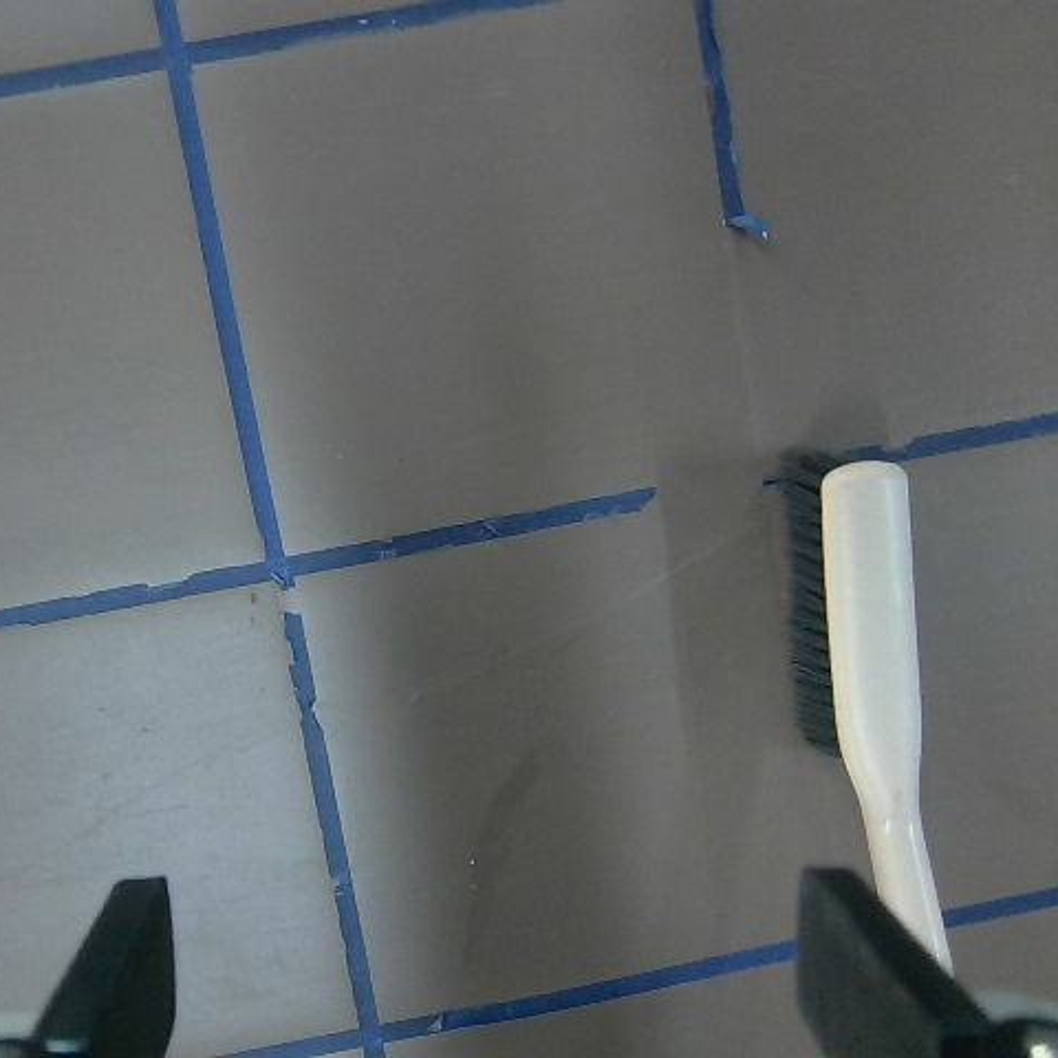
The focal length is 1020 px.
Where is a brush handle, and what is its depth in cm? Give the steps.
Position in the image: (869, 596)
Opposite edges: (836, 721), (919, 714)
Apparent size = √((919 − 836)² + (721 − 714)²) = 83 px
Real size ≈ 3.6 cm
Distance from the camera = focal length × real size / apparent size = 1020 × 3.6 / 83 = 44.2 cm
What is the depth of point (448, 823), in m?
0.50
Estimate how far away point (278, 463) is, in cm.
48.6
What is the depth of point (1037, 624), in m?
0.51
